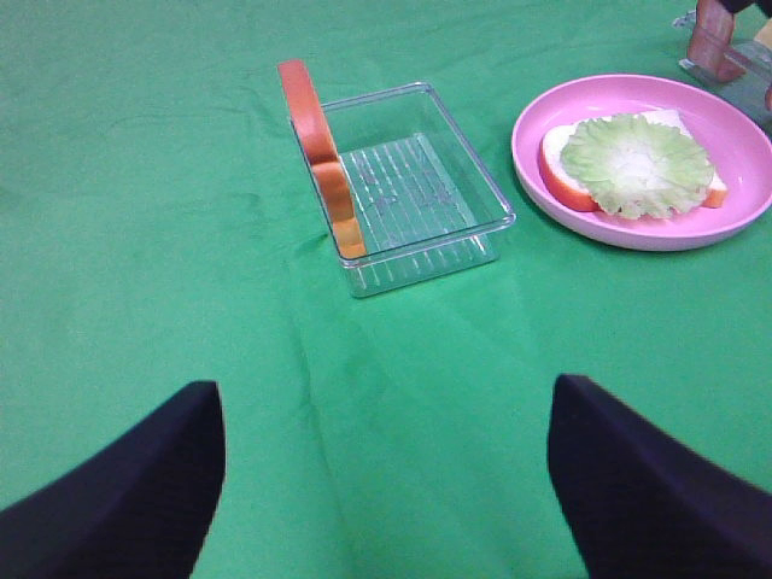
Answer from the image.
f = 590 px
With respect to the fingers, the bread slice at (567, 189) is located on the right.
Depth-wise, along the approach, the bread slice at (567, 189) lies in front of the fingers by 14.5 inches.
